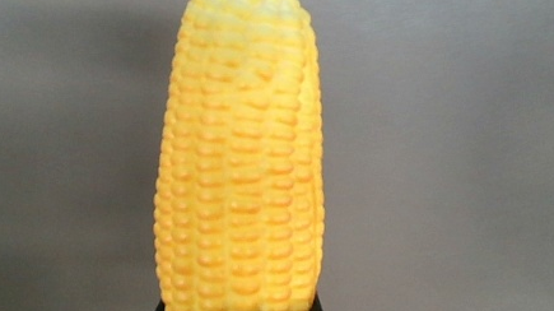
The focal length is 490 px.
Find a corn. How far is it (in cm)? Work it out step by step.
Location: (240, 186)
Edges: (161, 155), (321, 155)
Apparent span = 321 - 161 = 160 px
True span ≈ 4.3 cm
Distance from the camera = focal length × true span / apparent span = 490 × 4.3 / 160 = 13.2 cm
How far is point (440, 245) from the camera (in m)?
0.33
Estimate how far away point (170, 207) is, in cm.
12.8
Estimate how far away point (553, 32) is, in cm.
29.8
